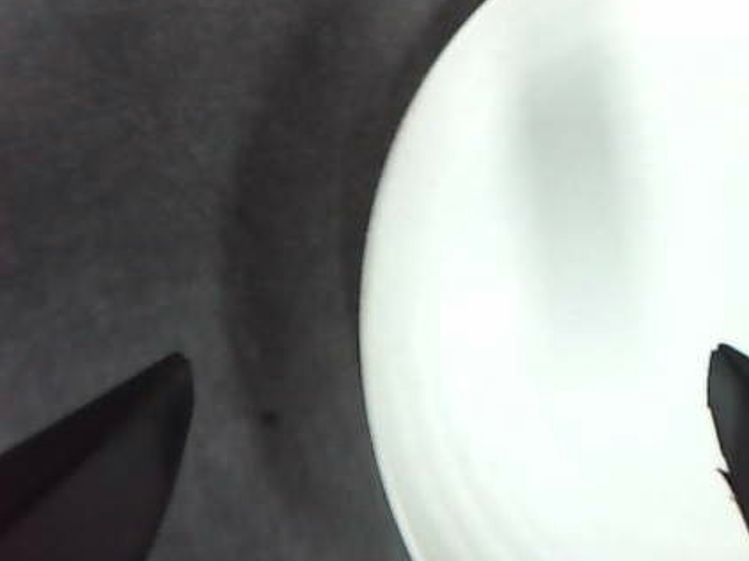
1. What is the depth gap between the gripper fingertips and the white plate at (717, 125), along the approach direction only?
roughly 0.106 m
2. Is the white plate leftward or rightward of the gripper?
right
